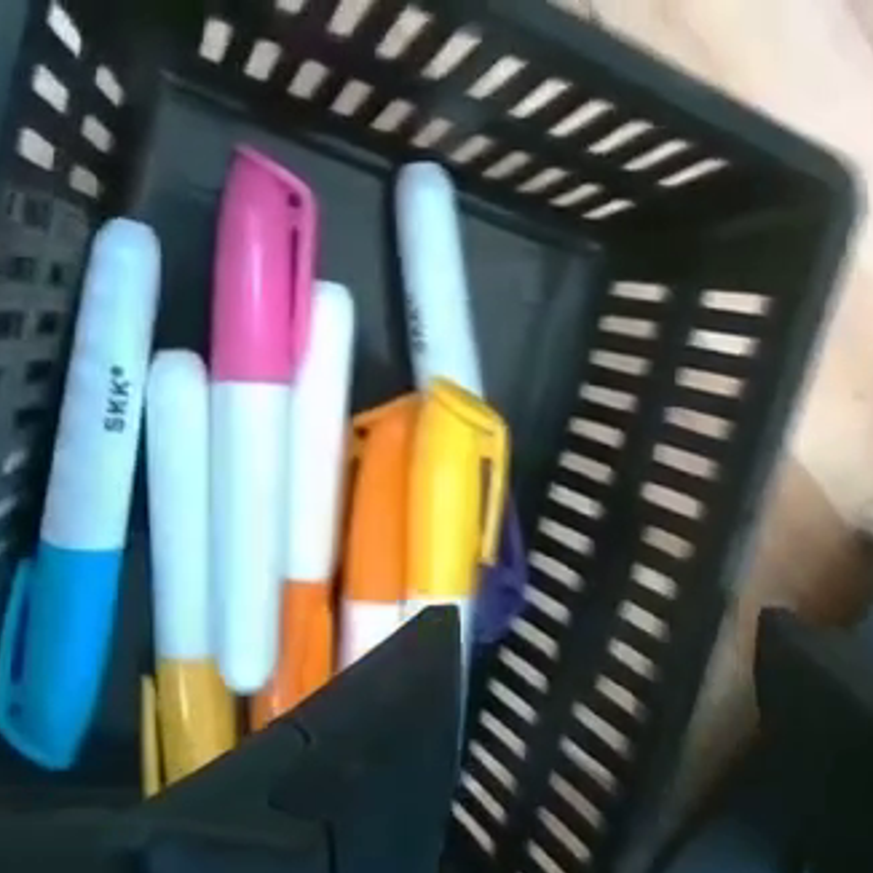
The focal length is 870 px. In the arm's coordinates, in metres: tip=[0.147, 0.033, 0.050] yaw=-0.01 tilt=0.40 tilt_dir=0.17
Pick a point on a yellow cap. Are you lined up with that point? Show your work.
Yellow cap: at (456, 491)
Where the gripper would land: (479, 513)
Gap right in the image ≈ -0.004 m
Gap up in the image ≈ 0.005 m
Image right, in the arm's axes = (cos(yaw), sin(yaw)) = (cos(-0.01), sin(-0.01)) = (1.000, -0.010)
Image up, in the arm's axes = (-sin(yaw), cos(yaw)) = (0.010, 1.000)
Move = gap right · image right + gap up · image up = -0.004 · (1.000, -0.010) + 0.005 · (0.010, 1.000) = (-0.004, 0.005) m
Target = tip + move = (0.147, 0.033) + (-0.004, 0.005) = (0.143, 0.038) m
Distance to move = √((-0.004)² + 0.005²) = 0.006 m
Lined up (within 0.02 m)? 0.006 < 0.02, so yes
